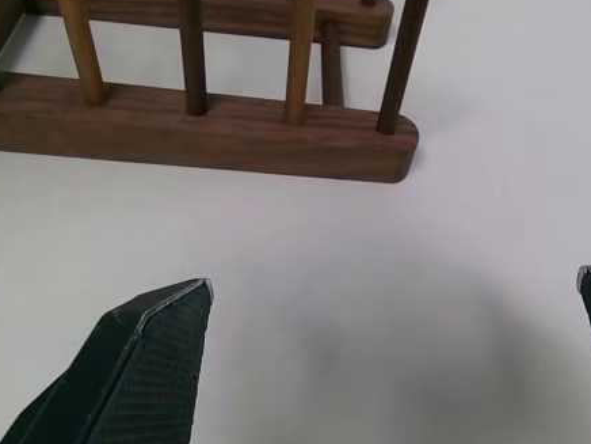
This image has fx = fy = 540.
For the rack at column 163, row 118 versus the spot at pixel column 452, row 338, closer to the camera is the spot at pixel column 452, row 338.
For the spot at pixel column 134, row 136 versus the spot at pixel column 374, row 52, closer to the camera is the spot at pixel column 134, row 136.
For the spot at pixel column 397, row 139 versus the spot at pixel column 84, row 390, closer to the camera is the spot at pixel column 84, row 390.
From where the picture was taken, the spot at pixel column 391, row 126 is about 200 mm away.
